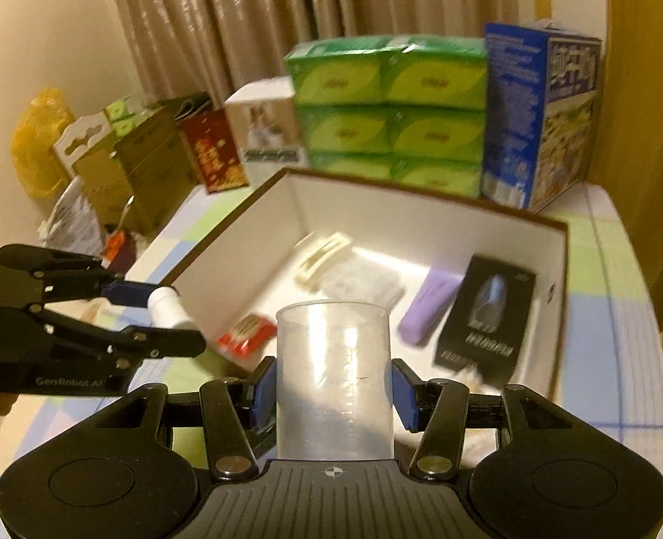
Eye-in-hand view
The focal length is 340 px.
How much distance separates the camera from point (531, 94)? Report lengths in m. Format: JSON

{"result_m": 0.317}

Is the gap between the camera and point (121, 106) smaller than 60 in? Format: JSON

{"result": true}

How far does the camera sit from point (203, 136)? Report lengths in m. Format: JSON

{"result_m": 0.535}

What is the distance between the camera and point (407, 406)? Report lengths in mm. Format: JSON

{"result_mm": 101}

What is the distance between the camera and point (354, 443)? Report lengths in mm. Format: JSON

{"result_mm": 105}

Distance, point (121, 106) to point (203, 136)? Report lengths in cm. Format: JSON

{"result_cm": 93.4}

